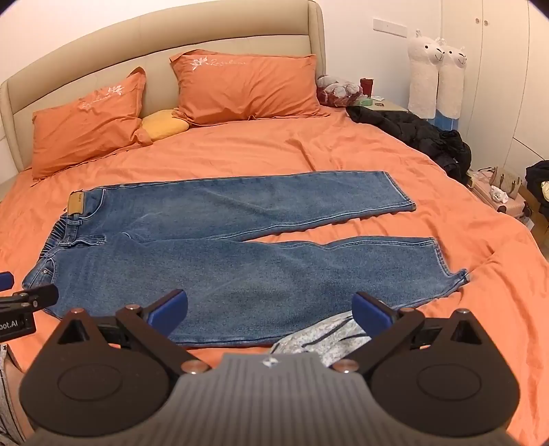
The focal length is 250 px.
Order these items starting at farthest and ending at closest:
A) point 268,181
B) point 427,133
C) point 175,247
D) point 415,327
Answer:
point 427,133, point 268,181, point 175,247, point 415,327

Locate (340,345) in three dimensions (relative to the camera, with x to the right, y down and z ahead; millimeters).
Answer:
(54, 91, 182)

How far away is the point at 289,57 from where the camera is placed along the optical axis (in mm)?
1053

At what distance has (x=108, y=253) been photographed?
42.8cm

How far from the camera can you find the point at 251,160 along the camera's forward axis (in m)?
0.734

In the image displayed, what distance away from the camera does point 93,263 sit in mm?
413

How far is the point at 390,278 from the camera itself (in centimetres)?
39.5

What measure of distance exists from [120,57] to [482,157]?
240.4 cm

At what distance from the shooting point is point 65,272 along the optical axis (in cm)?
40.6

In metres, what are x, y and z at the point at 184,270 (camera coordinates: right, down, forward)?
(-0.148, 0.067, 0.413)

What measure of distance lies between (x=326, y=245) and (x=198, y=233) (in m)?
0.259

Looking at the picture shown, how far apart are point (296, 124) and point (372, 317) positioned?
38.37 inches

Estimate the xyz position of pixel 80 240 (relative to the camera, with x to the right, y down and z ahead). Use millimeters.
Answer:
(-456, 22, 486)

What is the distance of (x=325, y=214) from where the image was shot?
53.1 cm

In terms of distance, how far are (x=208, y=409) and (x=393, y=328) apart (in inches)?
2.42

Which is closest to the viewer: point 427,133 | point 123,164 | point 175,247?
point 175,247

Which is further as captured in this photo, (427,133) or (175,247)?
(427,133)

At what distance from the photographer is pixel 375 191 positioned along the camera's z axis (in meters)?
0.590

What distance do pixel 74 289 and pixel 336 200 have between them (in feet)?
1.950

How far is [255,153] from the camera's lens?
768 millimetres

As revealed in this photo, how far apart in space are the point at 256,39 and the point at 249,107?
467 millimetres

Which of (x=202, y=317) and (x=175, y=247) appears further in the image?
(x=175, y=247)

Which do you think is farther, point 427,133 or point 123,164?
point 427,133
